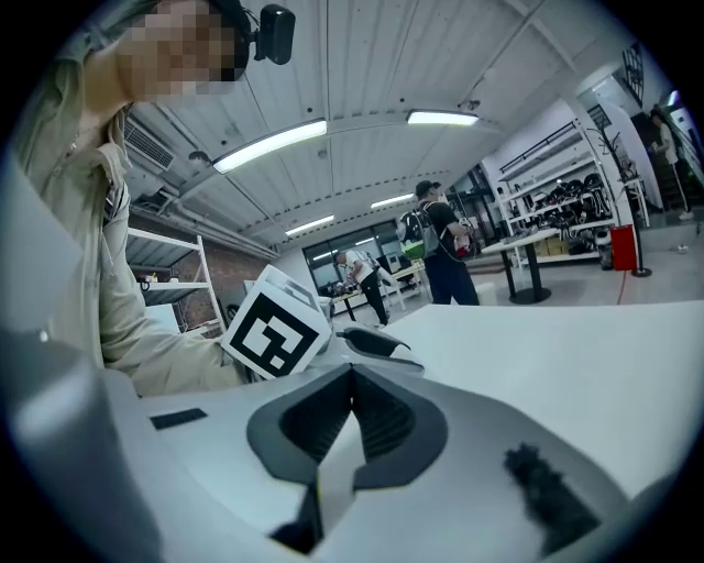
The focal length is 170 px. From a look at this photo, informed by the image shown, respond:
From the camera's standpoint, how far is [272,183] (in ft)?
7.392

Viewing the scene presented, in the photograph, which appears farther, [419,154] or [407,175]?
[407,175]

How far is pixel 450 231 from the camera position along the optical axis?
113.8 centimetres

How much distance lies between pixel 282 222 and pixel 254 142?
2.295 metres

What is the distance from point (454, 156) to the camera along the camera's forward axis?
2.850 m

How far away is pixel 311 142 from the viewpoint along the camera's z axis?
1.770 meters

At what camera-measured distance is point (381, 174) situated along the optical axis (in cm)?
307.3

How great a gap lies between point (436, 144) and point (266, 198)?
10.658ft

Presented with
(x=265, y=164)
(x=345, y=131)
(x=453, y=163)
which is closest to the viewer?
(x=345, y=131)

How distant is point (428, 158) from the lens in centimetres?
282.2

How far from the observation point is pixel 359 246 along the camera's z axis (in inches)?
170.65

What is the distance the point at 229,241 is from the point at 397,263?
3430 millimetres

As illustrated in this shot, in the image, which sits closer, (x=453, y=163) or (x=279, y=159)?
(x=279, y=159)

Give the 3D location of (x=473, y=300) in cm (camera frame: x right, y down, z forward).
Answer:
(92.6, 15.6, 111.7)

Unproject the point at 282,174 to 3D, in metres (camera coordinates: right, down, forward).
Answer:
(-1.082, -1.616, 2.160)

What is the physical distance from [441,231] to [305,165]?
2.213 m

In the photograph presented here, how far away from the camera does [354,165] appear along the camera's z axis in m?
2.566

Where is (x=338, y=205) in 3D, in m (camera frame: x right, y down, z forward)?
(-0.338, -1.676, 3.485)

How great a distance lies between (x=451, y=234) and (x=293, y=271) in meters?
3.836

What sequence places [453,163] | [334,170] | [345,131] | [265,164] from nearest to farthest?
[345,131] → [265,164] → [334,170] → [453,163]

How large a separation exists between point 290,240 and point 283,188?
1.795 meters

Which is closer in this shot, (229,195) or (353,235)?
(229,195)

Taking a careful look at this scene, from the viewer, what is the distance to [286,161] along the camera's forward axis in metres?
1.930
